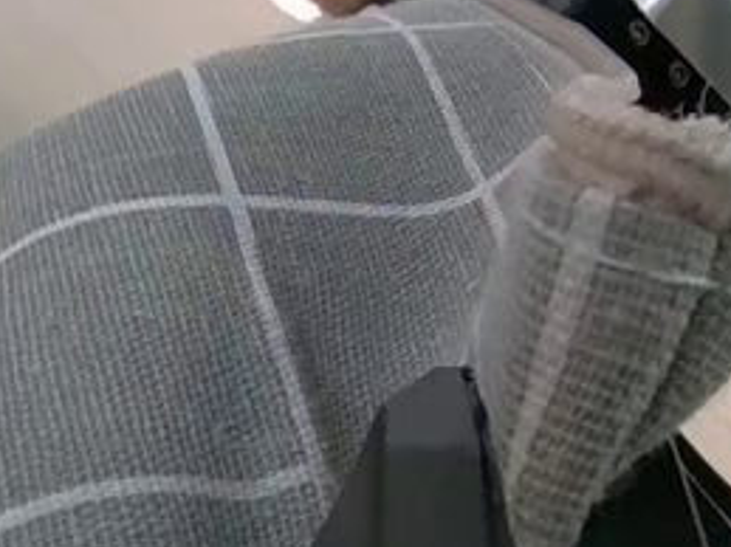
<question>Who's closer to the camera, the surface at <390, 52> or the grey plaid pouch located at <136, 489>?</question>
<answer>the grey plaid pouch located at <136, 489></answer>
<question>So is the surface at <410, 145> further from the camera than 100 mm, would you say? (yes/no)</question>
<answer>yes</answer>
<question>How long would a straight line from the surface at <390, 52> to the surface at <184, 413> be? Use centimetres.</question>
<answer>7.3 cm</answer>
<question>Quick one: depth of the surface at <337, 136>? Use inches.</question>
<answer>5.9 in</answer>
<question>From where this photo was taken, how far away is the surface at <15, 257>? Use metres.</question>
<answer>0.141 m</answer>
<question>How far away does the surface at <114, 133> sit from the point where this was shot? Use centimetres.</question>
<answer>15.3 cm</answer>
